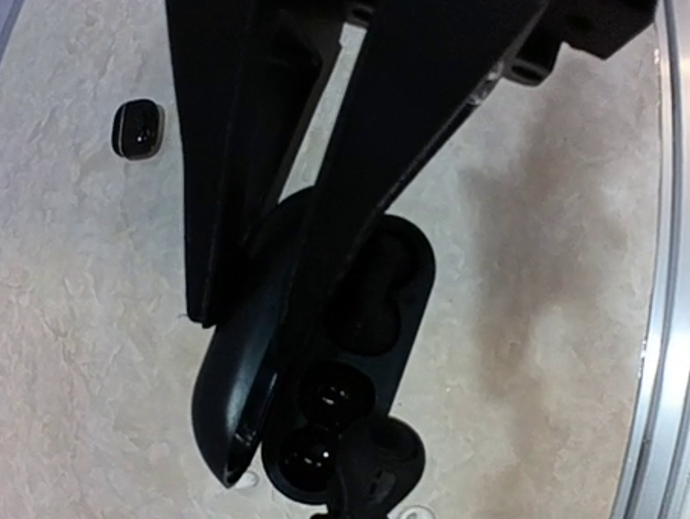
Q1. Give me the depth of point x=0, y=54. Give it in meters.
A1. ~0.511 m

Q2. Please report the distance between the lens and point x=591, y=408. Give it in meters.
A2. ~0.336 m

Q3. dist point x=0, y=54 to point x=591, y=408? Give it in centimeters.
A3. ~72.8 cm

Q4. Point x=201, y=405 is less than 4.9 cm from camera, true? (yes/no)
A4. No

